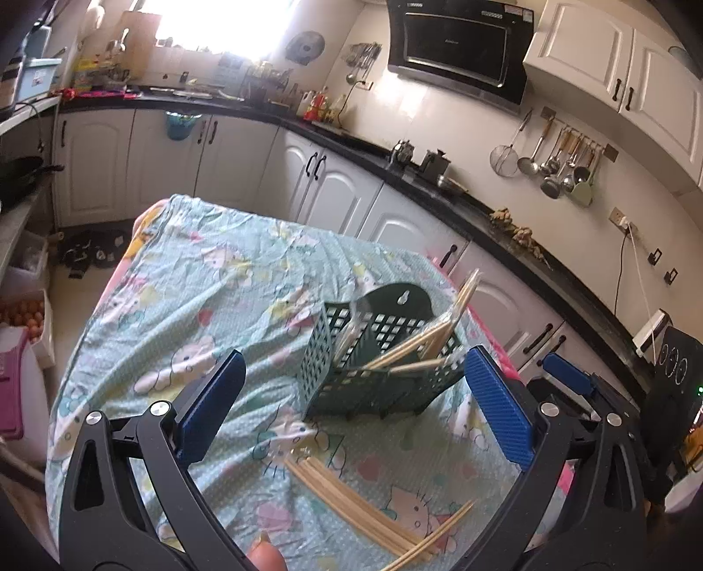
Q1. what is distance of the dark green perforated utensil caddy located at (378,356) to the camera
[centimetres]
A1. ~26.4 cm

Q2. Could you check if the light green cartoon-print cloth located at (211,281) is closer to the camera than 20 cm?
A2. no

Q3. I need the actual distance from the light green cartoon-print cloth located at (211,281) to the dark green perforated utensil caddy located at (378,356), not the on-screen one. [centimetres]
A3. ~28.1 cm

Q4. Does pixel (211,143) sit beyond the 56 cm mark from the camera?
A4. yes

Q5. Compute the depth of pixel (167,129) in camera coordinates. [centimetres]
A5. ~90.1 cm

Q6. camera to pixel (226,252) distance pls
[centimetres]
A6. ~45.3 cm

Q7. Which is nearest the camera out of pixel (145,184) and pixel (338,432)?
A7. pixel (338,432)

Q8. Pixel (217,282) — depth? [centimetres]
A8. ~38.5 cm

